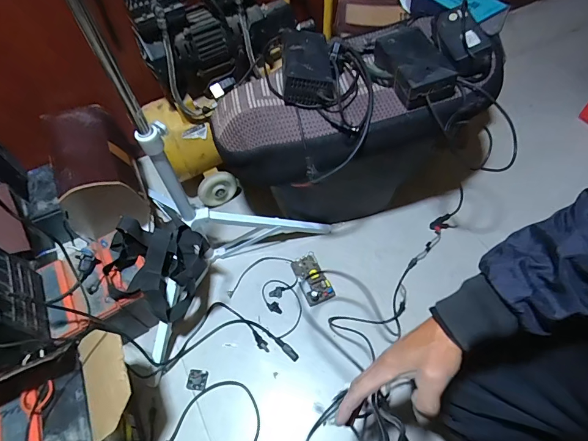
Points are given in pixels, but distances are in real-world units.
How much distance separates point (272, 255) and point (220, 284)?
0.502ft

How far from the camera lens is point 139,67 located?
902 mm

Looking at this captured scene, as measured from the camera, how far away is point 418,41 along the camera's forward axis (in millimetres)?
712

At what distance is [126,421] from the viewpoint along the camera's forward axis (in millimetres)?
698

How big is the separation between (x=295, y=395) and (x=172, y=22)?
2.621 ft

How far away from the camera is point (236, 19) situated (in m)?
0.765

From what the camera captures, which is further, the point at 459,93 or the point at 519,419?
the point at 459,93

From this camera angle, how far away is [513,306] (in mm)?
386

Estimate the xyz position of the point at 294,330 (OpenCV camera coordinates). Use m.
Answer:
(0.002, 0.252, 0.832)

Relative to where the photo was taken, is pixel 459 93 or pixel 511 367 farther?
pixel 459 93

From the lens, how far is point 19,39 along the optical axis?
80.2 cm

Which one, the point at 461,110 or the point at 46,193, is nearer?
the point at 461,110

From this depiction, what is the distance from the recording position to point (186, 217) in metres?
0.772

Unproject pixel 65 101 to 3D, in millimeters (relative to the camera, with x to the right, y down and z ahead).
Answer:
(-569, -298, 904)

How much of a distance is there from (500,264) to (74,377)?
2.215 ft

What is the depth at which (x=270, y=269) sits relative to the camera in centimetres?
93.0

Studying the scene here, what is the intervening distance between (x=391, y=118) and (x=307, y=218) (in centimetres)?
36.7

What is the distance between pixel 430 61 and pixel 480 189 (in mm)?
500

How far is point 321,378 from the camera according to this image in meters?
0.778

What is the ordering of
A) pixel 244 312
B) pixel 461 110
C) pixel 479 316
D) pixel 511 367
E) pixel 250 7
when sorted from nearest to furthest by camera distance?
pixel 479 316 → pixel 511 367 → pixel 461 110 → pixel 250 7 → pixel 244 312

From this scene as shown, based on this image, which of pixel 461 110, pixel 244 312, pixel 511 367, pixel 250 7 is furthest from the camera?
pixel 244 312

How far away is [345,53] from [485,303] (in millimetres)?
577

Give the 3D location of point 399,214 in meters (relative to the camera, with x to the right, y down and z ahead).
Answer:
(0.294, -0.016, 1.012)
